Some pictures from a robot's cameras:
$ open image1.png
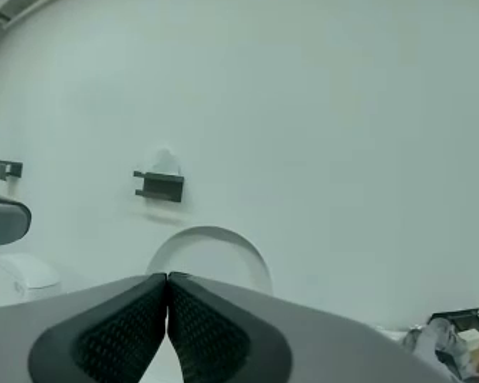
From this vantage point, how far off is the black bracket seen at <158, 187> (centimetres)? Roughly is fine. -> 76
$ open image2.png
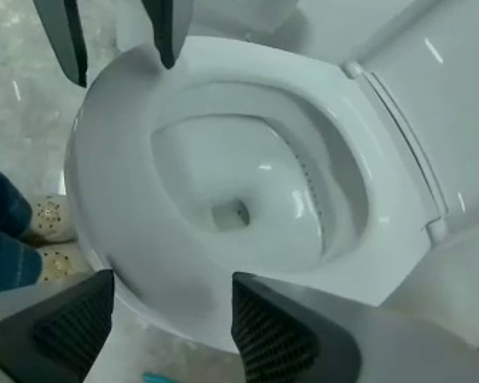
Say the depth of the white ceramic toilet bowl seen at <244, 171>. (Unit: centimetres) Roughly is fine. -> 44
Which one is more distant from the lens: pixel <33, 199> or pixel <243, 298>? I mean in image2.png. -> pixel <33, 199>
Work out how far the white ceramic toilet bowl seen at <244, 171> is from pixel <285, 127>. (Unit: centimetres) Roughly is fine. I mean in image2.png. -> 12
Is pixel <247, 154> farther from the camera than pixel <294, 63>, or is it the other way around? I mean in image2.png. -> pixel <247, 154>
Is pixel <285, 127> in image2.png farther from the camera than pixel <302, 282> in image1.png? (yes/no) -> no
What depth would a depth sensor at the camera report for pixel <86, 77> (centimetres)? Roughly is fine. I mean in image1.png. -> 86
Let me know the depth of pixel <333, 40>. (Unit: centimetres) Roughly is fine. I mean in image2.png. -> 72
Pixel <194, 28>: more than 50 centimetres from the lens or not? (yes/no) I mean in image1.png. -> yes
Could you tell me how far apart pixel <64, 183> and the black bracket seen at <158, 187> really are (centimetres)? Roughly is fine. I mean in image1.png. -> 60
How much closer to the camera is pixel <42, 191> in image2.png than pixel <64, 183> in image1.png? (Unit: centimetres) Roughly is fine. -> 48
